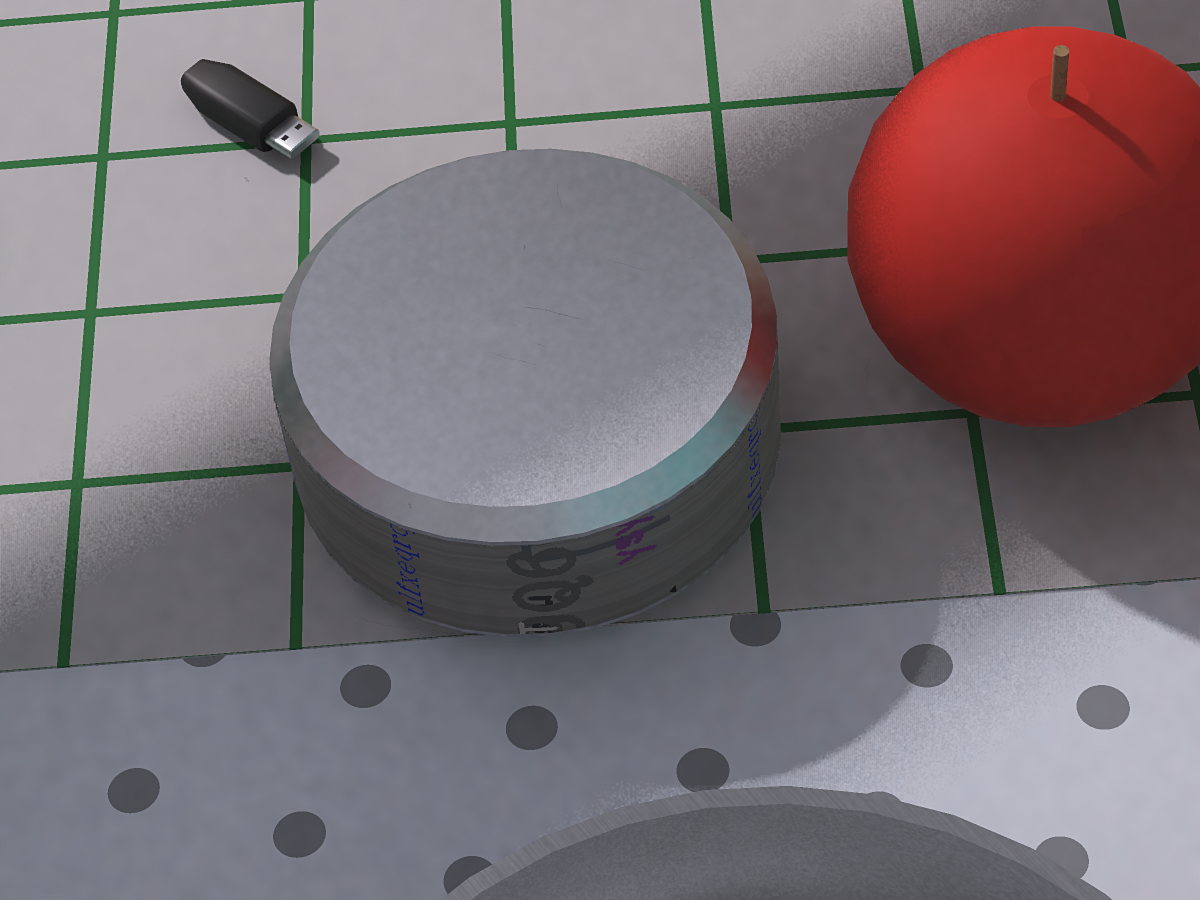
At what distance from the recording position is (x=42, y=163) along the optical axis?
570mm

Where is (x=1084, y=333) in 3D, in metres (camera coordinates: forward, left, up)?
(0.473, -0.077, 0.019)

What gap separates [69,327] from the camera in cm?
54.5

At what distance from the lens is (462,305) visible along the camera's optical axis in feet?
1.623

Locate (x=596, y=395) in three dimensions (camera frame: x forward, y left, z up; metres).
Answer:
(0.481, 0.001, 0.009)

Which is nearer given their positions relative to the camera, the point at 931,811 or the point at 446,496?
the point at 931,811

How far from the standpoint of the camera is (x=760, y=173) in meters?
0.556

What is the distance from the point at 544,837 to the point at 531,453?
0.238 ft

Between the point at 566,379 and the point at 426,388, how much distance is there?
0.90 inches

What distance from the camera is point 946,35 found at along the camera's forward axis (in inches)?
22.60

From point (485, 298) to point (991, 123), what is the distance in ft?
0.290

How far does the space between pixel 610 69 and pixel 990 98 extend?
11.5 cm

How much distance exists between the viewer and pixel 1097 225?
1.535 ft

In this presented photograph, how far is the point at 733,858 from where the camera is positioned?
435mm

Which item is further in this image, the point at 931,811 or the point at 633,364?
the point at 633,364

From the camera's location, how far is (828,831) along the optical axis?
16.95 inches

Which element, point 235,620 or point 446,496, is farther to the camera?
point 235,620

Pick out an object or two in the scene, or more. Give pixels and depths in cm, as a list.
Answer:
- can (529, 391): 48.3 cm
